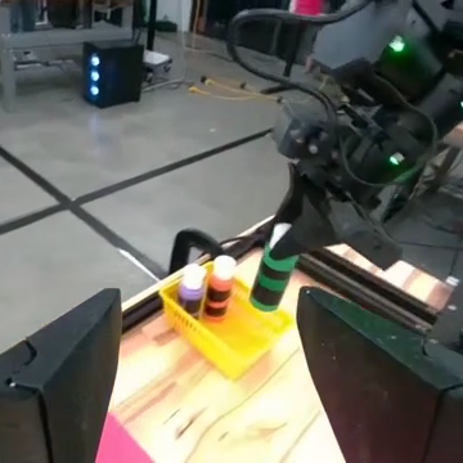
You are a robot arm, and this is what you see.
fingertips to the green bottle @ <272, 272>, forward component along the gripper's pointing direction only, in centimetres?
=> 28.6
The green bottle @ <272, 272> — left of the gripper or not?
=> no
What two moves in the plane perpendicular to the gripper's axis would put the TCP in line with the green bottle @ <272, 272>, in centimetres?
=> right: 8.3 and down: 12.2
